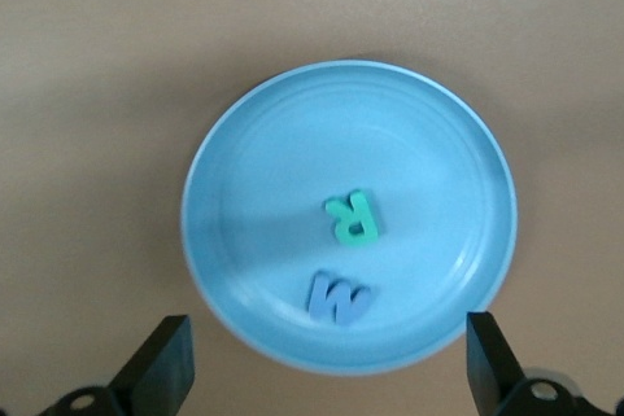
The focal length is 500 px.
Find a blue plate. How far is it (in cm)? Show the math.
Location: (257, 178)
Endpoints: (180, 218), (516, 218)
Span in pixels = 516 − 180 = 336 px
True span ≈ 19.9 cm
Depth = focal length × true span ÷ span in pixels = 500 × 19.9 ÷ 336 = 29.6 cm
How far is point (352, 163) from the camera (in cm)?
30.9
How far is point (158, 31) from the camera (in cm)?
29.4
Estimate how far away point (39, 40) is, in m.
0.292
